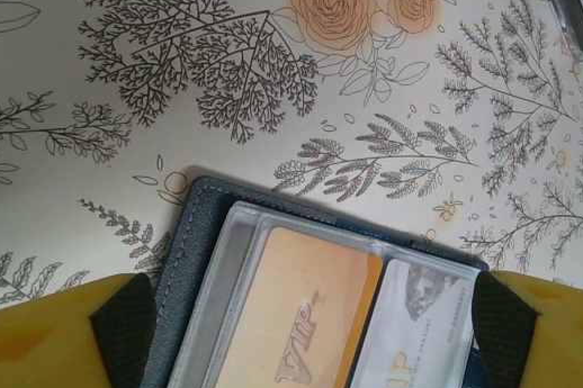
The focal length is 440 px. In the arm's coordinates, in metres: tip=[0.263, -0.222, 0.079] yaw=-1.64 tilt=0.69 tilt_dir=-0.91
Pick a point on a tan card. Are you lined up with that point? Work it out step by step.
Tan card: pixel (296, 336)
Going straight down, the gripper lands at: (221, 239)
Error right in the picture ≈ 0.027 m
Error up in the picture ≈ -0.039 m
Picture right, in the arm's axes = (cos(yaw), sin(yaw)) = (cos(-1.64), sin(-1.64)) = (-0.069, -0.998)
Picture up, in the arm's axes = (-sin(yaw), cos(yaw)) = (0.998, -0.069)
Move = error right × picture right + error up × picture up = 0.027 × (-0.069, -0.998) + (-0.039) × (0.998, -0.069) = (-0.041, -0.024) m
New position = tip + move = (0.263, -0.222) + (-0.041, -0.024) = (0.222, -0.246) m
Length of the move = √((-0.041)² + (-0.024)²) = 0.048 m
Lined up (within 0.02 m)? 0.048 ≥ 0.02, so no
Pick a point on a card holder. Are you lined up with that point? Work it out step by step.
Card holder: pixel (212, 196)
Going straight down, the gripper lands at: (221, 239)
Error right in the picture ≈ -0.002 m
Error up in the picture ≈ 0.013 m
Picture right, in the arm's axes = (cos(yaw), sin(yaw)) = (cos(-1.64), sin(-1.64)) = (-0.069, -0.998)
Picture up, in the arm's axes = (-sin(yaw), cos(yaw)) = (0.998, -0.069)
Move = error right × picture right + error up × picture up = -0.002 × (-0.069, -0.998) + 0.013 × (0.998, -0.069) = (0.013, 0.001) m
New position = tip + move = (0.263, -0.222) + (0.013, 0.001) = (0.276, -0.221) m
Length of the move = √(0.013² + 0.001²) = 0.013 m
Lined up (within 0.02 m)? 0.013 < 0.02, so yes
